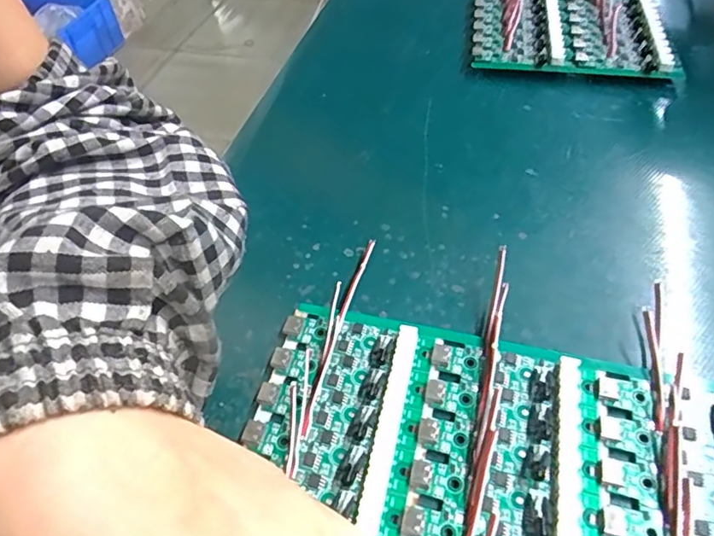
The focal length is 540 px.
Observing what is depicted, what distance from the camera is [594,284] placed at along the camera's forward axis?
245mm

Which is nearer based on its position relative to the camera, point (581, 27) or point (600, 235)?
point (600, 235)

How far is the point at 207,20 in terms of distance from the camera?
2.016 meters

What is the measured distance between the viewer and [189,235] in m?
0.181

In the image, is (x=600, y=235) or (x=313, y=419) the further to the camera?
(x=600, y=235)

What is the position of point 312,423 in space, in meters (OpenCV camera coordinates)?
(-0.017, 0.059, 0.209)

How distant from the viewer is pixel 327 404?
21.4 cm

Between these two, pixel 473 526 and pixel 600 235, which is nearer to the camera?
pixel 473 526

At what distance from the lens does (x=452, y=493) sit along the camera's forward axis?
0.192m

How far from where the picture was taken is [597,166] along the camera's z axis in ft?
0.952

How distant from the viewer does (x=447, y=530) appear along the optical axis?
0.610 ft

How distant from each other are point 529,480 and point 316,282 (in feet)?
0.391

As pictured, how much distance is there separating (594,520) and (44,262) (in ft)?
0.622

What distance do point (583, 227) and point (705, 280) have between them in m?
0.055

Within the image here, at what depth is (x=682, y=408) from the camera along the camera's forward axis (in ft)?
0.676

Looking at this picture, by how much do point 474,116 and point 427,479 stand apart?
0.702 feet

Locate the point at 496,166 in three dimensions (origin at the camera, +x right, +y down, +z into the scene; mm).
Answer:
(75, -55, 294)

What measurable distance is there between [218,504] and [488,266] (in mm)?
163

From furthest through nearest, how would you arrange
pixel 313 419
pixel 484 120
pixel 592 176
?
pixel 484 120, pixel 592 176, pixel 313 419

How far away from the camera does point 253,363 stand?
0.228m

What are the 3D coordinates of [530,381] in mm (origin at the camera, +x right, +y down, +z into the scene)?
(67, 44, 213)

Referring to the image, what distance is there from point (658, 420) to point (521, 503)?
0.061 metres

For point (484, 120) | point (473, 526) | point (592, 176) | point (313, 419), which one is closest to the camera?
point (473, 526)
